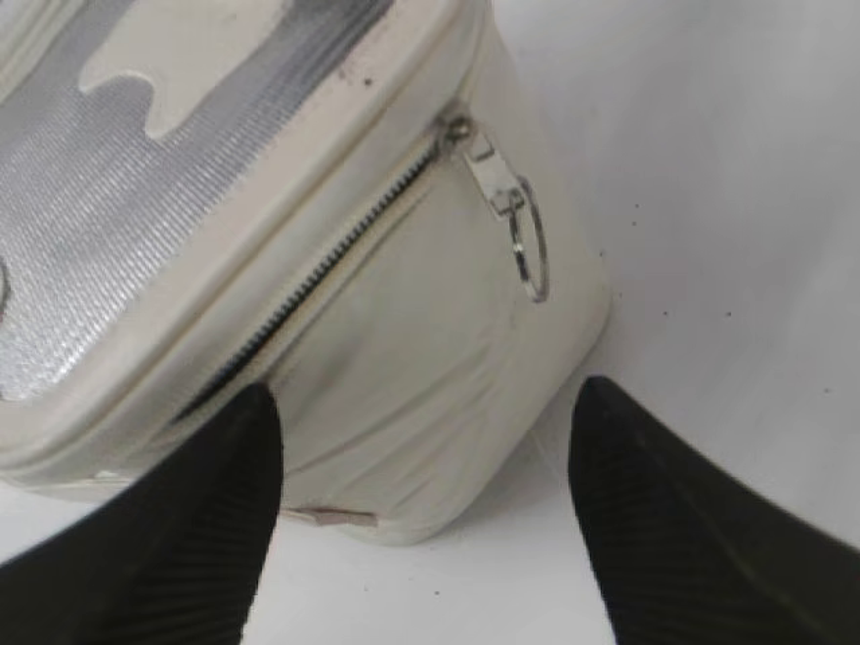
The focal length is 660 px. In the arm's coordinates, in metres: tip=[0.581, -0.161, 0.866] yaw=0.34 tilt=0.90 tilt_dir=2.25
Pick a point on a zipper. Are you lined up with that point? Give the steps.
Zipper: at (323, 270)
Going straight down, the gripper lands at: (540, 494)
Error right in the picture ≈ -0.011 m
Error up in the picture ≈ 0.026 m
Picture right, in the arm's axes = (cos(yaw), sin(yaw)) = (cos(0.34), sin(0.34)) = (0.943, 0.333)
Picture up, in the arm's axes = (-sin(yaw), cos(yaw)) = (-0.333, 0.943)
Move = error right · picture right + error up · picture up = -0.011 · (0.943, 0.333) + 0.026 · (-0.333, 0.943) = (-0.019, 0.021) m
Goal = tip + move = (0.581, -0.161) + (-0.019, 0.021) = (0.562, -0.140) m
Length of the move = √((-0.019)² + 0.021²) = 0.028 m
Lined up (within 0.02 m)? 0.028 ≥ 0.02, so no
